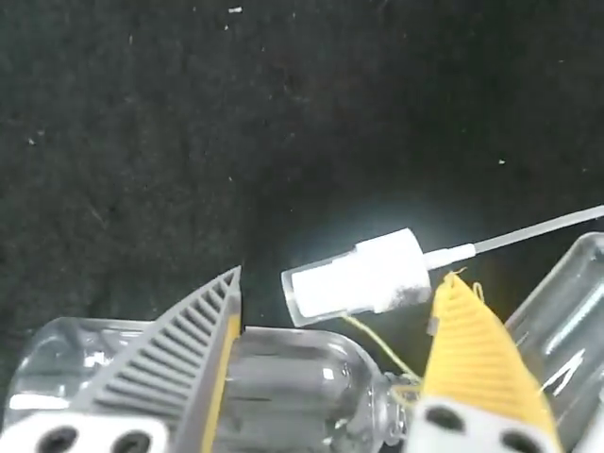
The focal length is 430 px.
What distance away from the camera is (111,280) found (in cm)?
13.8

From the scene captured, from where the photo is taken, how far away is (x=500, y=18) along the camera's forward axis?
0.133 meters

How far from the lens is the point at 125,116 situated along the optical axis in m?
0.132

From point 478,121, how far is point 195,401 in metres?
0.114

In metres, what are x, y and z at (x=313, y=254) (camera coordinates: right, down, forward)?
(0.007, 0.011, 0.138)

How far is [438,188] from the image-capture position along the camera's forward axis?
137mm

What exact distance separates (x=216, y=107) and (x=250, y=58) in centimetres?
1.8

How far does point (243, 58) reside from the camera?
0.430 ft

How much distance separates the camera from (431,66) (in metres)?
0.134

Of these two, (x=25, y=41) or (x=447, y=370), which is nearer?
(x=447, y=370)

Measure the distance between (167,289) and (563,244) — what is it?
12.9 centimetres

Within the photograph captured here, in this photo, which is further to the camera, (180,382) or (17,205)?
(17,205)

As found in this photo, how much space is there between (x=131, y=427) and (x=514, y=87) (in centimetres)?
13.8

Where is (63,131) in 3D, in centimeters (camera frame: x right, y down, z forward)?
(-7.0, -2.7, 13.3)

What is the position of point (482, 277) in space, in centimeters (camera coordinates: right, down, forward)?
(6.2, 1.9, 14.0)

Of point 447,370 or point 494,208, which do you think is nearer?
point 447,370

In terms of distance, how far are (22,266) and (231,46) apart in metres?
0.096

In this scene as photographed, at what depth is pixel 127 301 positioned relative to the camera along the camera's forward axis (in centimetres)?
13.9

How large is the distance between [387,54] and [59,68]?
0.100 metres

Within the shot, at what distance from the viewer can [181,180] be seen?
0.442ft

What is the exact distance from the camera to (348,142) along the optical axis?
134 mm
